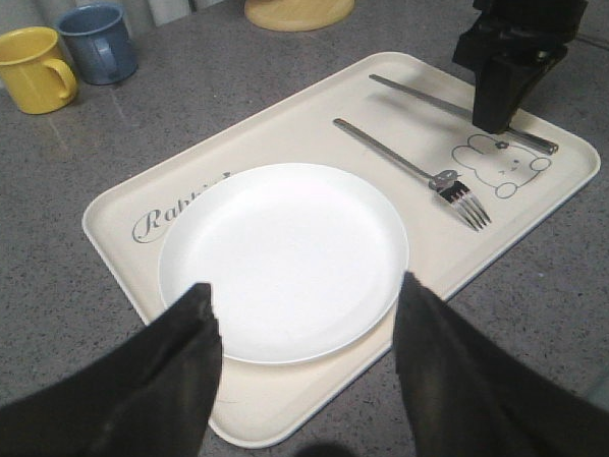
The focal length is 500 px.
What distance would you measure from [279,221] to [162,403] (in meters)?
0.33

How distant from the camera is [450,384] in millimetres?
88

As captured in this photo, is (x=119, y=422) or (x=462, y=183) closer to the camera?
(x=119, y=422)

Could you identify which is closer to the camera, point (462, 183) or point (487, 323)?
point (487, 323)

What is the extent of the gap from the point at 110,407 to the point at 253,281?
11.80 inches

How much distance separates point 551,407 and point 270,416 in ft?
0.84

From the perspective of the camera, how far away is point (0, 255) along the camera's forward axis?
1.364 ft

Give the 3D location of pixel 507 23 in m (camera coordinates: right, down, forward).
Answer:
(0.139, -0.140, 0.336)

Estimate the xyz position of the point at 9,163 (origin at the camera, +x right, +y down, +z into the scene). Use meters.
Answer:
(-0.290, -0.065, 0.498)

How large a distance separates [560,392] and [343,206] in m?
0.34

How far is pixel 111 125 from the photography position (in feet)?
1.72

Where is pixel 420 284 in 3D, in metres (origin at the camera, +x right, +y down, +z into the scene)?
(0.026, 0.013, 0.113)

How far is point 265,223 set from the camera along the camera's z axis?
40.6cm

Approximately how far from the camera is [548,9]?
12.75 inches

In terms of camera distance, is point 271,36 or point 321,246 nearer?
point 321,246

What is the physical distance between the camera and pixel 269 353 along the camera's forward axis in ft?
1.07

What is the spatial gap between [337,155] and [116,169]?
210 mm

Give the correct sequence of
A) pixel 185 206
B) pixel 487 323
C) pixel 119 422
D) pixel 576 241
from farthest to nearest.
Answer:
1. pixel 185 206
2. pixel 576 241
3. pixel 487 323
4. pixel 119 422

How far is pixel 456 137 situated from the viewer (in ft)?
1.50

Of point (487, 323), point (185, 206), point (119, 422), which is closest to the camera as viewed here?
point (119, 422)

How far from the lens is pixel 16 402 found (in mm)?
72

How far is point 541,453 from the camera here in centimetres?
6.4

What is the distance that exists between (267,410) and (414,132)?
286 millimetres
